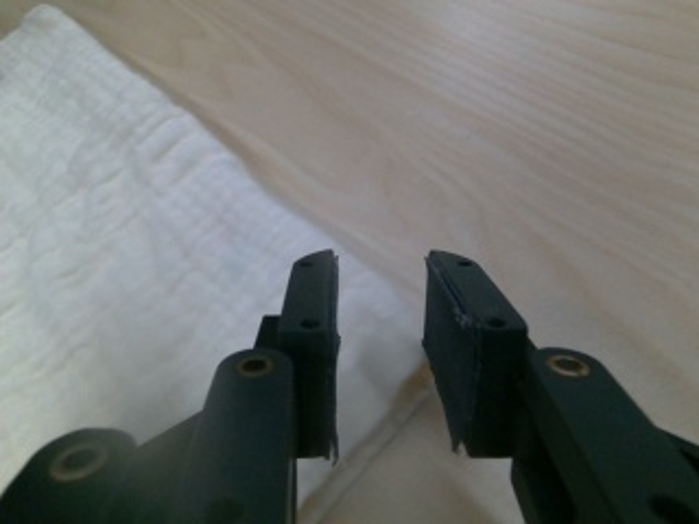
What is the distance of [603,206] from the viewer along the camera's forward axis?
14.9 centimetres

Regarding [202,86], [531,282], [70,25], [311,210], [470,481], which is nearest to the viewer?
[470,481]

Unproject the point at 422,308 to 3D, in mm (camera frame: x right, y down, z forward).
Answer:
(21, 14, 140)

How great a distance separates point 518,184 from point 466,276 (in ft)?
0.262

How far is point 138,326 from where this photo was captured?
0.493ft

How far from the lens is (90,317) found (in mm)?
154

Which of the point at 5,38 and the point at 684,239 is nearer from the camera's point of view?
the point at 684,239

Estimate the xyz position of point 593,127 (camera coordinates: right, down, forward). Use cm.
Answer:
(8.4, -4.7, 16.5)

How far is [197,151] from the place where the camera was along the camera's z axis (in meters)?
0.188

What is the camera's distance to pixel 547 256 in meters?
0.143

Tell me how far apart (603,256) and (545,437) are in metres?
0.094

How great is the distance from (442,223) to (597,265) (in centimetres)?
4.7

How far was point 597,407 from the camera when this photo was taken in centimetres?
6.1

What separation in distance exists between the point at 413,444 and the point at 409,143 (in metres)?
0.104

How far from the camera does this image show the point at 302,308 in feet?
0.265

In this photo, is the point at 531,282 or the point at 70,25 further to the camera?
the point at 70,25

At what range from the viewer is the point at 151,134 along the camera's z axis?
19.7cm

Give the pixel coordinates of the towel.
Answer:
[77,287]
